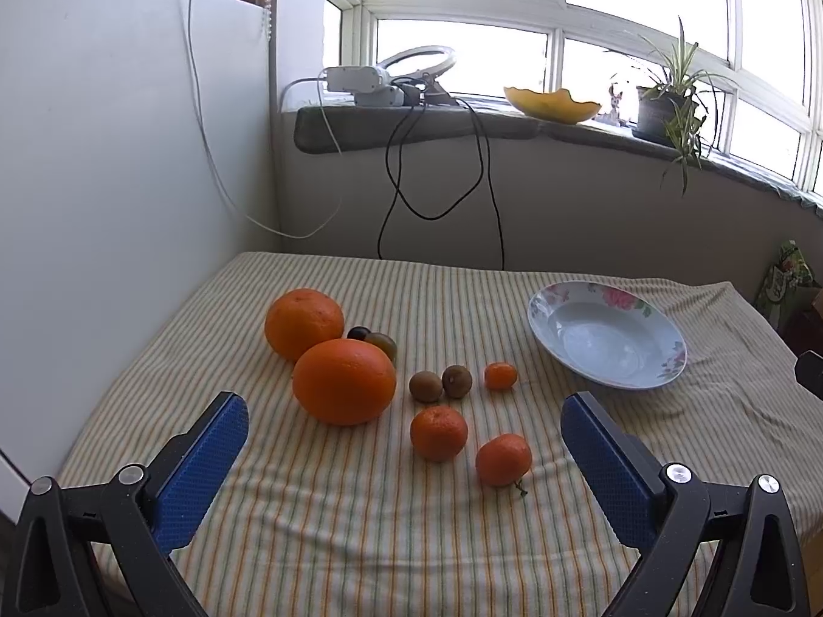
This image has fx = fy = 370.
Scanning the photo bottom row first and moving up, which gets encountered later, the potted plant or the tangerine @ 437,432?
the potted plant

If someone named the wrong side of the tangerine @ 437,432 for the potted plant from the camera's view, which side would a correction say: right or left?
right

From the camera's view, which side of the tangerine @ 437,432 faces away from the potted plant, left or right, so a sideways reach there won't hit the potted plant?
left

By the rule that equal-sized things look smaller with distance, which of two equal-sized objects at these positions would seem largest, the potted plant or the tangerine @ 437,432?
the tangerine

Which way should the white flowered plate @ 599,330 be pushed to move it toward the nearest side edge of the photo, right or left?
right

